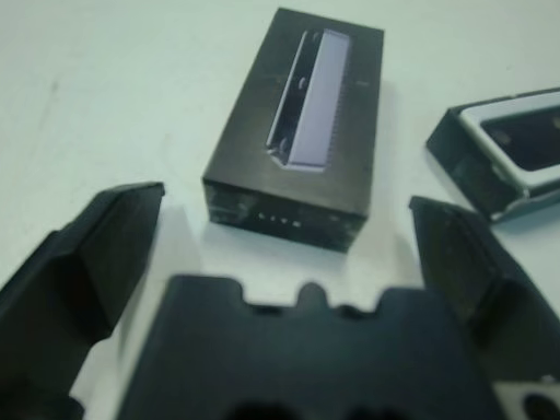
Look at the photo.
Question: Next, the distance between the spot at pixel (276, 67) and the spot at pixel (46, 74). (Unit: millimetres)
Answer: They're about 113 millimetres apart.

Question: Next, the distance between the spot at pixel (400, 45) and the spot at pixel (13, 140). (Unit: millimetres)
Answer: They're about 211 millimetres apart.

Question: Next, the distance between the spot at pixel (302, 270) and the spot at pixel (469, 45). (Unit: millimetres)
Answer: They're about 199 millimetres apart.

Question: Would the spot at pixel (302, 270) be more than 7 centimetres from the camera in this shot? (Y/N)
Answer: Y

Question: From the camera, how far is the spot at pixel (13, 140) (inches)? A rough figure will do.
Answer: It's 5 inches away.

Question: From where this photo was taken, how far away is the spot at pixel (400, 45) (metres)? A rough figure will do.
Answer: 0.20 metres from the camera.

